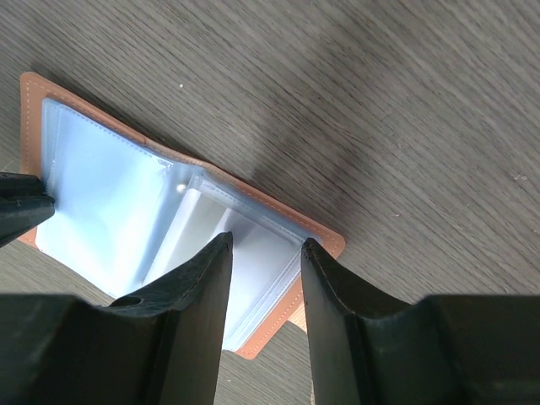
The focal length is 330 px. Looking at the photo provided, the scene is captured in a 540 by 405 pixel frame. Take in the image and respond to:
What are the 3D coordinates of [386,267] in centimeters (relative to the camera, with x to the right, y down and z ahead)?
(5.5, 3.1, 15.8)

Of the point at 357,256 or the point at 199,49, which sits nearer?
the point at 199,49

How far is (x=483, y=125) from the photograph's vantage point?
122 mm

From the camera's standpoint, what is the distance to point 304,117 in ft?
0.433

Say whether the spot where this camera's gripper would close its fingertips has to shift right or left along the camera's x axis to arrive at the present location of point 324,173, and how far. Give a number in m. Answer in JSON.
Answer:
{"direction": "right", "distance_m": 0.025}

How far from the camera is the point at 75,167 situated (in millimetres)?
152

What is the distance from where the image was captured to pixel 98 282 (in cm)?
18.8

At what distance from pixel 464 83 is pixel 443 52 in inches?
0.54

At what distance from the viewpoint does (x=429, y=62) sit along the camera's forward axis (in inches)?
4.55

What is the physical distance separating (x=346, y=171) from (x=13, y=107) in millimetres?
156

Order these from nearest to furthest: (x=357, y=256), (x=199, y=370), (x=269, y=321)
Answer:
1. (x=199, y=370)
2. (x=357, y=256)
3. (x=269, y=321)

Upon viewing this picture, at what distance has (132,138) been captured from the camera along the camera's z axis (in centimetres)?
14.5

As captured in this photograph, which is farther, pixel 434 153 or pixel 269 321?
pixel 269 321

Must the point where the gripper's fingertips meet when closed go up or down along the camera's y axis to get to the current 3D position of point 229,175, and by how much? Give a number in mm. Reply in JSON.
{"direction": "up", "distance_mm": 30}

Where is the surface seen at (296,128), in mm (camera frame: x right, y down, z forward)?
(10, -30, 135)

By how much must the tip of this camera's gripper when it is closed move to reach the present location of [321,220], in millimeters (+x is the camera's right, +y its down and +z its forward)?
(26, -9, 3)

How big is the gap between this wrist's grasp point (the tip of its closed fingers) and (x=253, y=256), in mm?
17

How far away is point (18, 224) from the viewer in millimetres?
150

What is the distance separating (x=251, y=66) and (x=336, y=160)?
0.050 meters

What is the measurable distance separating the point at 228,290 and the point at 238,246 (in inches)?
1.24

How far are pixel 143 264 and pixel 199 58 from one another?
10.7 centimetres

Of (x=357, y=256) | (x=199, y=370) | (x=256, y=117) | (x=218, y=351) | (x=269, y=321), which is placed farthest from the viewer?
(x=269, y=321)

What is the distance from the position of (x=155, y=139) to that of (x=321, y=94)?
0.248 ft

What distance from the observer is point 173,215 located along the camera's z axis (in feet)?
0.517

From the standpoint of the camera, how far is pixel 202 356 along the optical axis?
85 mm

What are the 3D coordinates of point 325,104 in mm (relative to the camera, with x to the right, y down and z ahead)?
(21, -38, 128)

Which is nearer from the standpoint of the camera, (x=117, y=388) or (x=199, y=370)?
(x=117, y=388)
